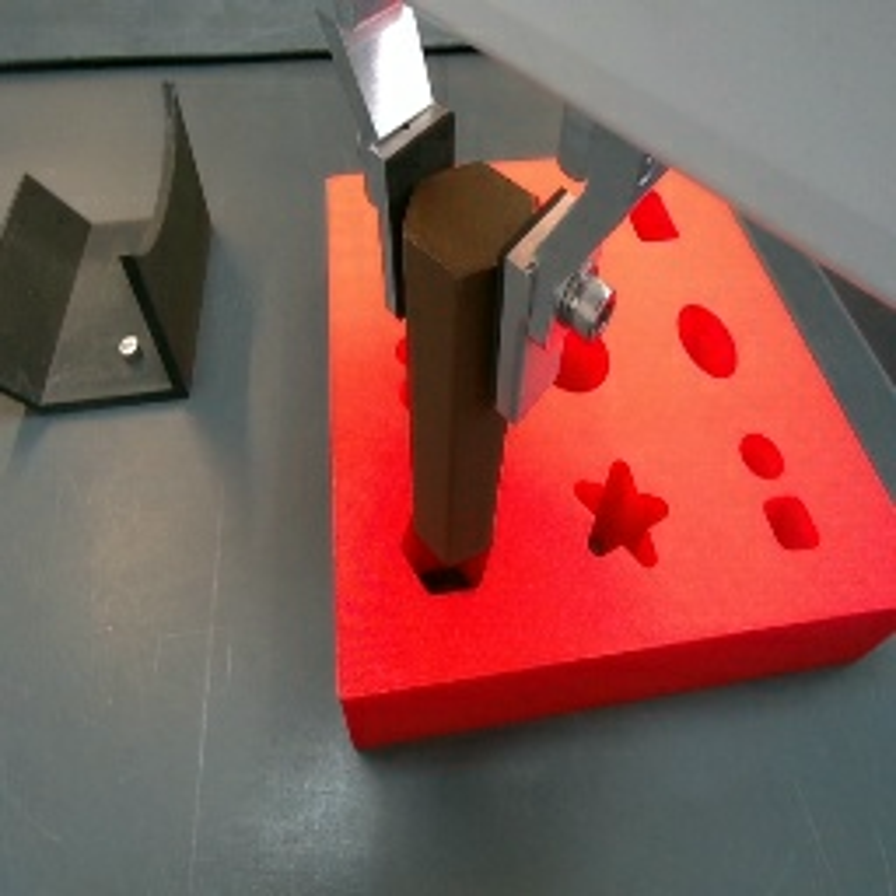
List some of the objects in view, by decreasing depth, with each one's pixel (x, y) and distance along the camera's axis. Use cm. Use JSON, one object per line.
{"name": "black plastic holder", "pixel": [89, 313], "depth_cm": 32.1}
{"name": "red shape sorter block", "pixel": [691, 502], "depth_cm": 22.2}

